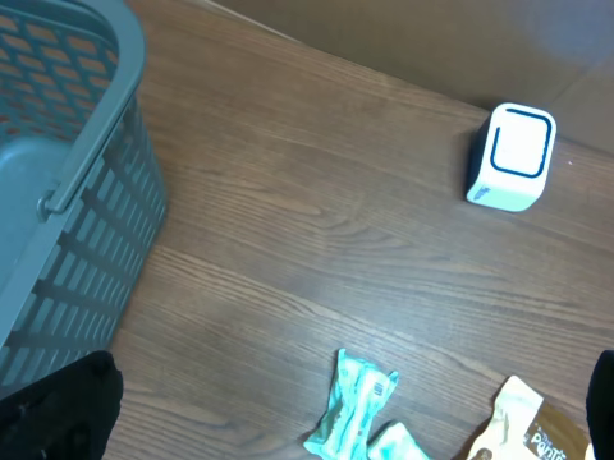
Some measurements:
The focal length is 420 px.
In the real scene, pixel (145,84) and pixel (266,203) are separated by 10.2 inches, point to point.
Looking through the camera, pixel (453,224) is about 22.5 inches away.
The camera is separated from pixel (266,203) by 22.4 inches.
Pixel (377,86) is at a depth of 25.2 inches.
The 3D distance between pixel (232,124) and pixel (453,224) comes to 13.6 inches.
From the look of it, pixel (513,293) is 21.4 inches from the camera.
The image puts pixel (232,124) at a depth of 23.8 inches.
